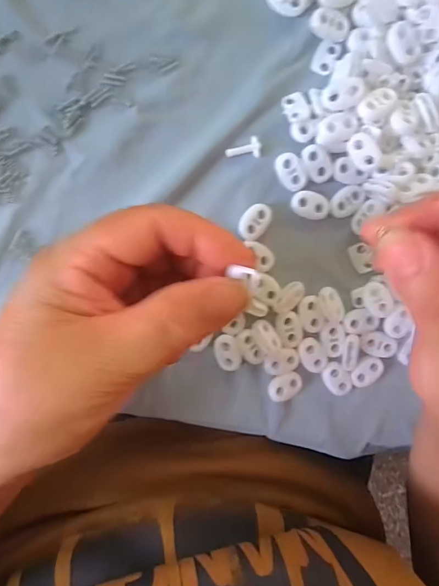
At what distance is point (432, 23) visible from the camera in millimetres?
197

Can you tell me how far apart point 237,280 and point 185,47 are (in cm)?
14.4

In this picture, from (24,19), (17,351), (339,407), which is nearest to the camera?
(17,351)

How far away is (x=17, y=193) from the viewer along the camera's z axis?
19.9 cm

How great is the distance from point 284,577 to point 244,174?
0.200m

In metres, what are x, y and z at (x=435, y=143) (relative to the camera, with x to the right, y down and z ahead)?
(0.120, -0.083, 0.211)

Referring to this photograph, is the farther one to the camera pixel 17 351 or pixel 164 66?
pixel 164 66

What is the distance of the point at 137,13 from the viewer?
0.192 metres

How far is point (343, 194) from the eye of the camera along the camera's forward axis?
22.0cm

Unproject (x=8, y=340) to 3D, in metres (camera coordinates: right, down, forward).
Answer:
(-0.071, 0.016, 0.126)

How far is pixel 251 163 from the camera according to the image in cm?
21.2

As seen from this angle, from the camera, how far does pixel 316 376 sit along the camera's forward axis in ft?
0.785

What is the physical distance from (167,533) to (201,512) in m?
0.021

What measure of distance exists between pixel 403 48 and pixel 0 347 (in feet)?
0.797

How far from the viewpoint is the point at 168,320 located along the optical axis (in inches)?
5.04

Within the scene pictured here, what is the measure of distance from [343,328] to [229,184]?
4.32 inches

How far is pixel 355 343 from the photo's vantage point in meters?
0.237

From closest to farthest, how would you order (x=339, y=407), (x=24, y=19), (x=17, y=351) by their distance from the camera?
(x=17, y=351)
(x=24, y=19)
(x=339, y=407)

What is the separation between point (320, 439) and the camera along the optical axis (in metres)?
0.250

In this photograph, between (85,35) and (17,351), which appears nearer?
(17,351)

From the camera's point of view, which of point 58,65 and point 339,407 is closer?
point 58,65

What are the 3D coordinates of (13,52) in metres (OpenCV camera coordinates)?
(-0.108, -0.127, 0.188)

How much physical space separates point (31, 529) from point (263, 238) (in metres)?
0.218
